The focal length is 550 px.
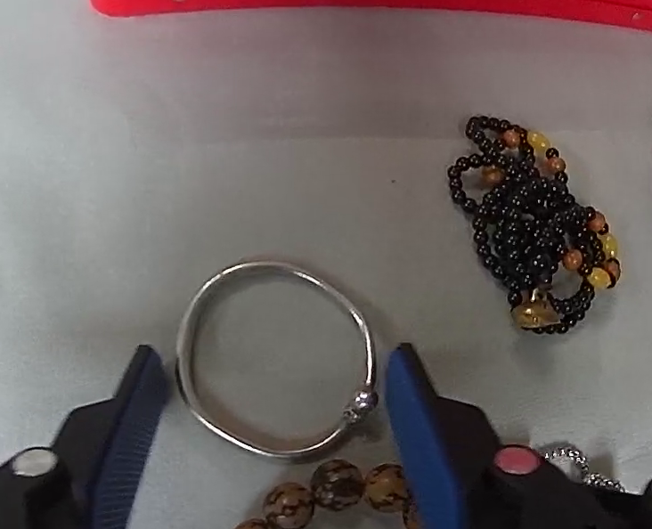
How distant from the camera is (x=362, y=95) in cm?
15.6

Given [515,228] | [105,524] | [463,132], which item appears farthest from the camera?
[463,132]

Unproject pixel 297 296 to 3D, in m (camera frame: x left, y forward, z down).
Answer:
(0.007, 0.132, 0.008)

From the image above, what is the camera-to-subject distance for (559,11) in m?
0.18

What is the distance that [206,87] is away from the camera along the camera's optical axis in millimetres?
150

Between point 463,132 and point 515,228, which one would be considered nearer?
point 515,228

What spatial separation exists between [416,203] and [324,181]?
2.6 cm

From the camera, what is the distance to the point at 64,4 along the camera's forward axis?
156 mm

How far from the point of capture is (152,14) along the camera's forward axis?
0.518ft

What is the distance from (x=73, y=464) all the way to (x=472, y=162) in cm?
12.5

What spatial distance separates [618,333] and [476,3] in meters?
0.12

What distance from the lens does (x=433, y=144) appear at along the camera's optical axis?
0.15 meters

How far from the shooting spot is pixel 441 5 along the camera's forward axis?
0.17 meters

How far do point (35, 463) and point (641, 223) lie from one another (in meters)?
0.17

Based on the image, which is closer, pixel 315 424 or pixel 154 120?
pixel 315 424

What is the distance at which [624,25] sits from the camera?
0.620 ft

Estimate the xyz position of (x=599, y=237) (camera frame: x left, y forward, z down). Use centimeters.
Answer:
(-7.8, 14.2, -0.6)

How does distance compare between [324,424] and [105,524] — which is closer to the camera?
[105,524]

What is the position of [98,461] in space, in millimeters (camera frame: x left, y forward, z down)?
(36, 79, 33)

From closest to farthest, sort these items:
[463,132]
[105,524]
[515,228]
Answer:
[105,524], [515,228], [463,132]

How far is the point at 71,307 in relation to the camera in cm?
12.2

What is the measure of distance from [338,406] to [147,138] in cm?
8.7

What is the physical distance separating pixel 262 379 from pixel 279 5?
11.9 cm
